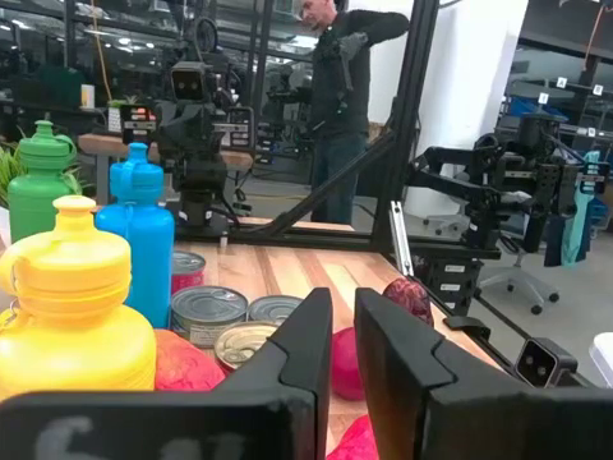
Measure the straight-line distance from the point at x=134, y=47 to the point at x=502, y=334. In cm, please. No need to be exact. Digits only.
425

Compute the depth of the point at x=73, y=111 in camera coordinates. In cm, please. No need to be exact. Digits only.
409

Which has the lower depth value, the point at x=502, y=334 or the point at x=176, y=120?
point at x=176, y=120

Can you tell how far the point at x=134, y=47 is from the camera? In cm, please. No need to be exact. Digits only.
426

Work out how far the point at x=44, y=321 is from the camera's viewpoint. In cm, please. No need to be exact. Digits only.
18

I need to know which is nearer the camera, the point at x=59, y=44 or the point at x=162, y=286.
point at x=162, y=286

Estimate the true distance between the point at x=59, y=44 and the point at x=176, y=120. In cm, please. No need to be exact. Digits only.
459

